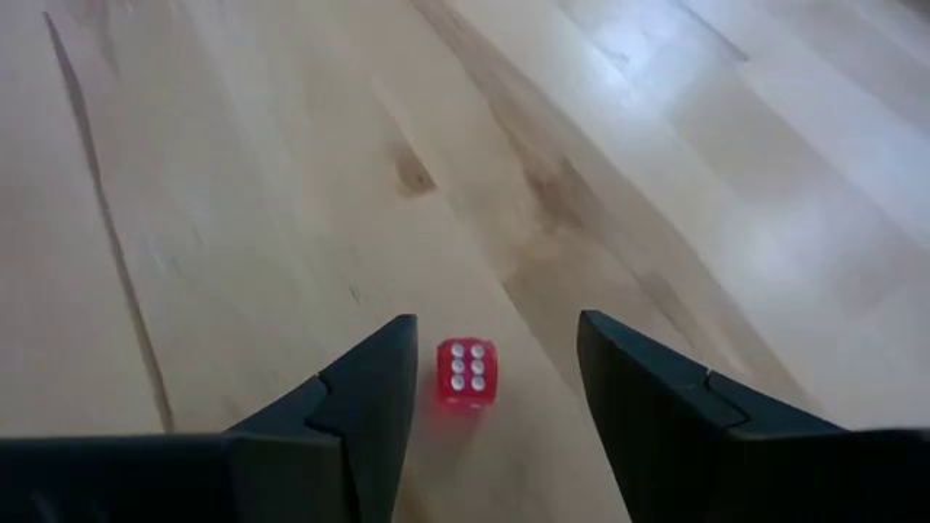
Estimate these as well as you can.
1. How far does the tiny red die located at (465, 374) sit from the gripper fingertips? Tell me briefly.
13 mm.
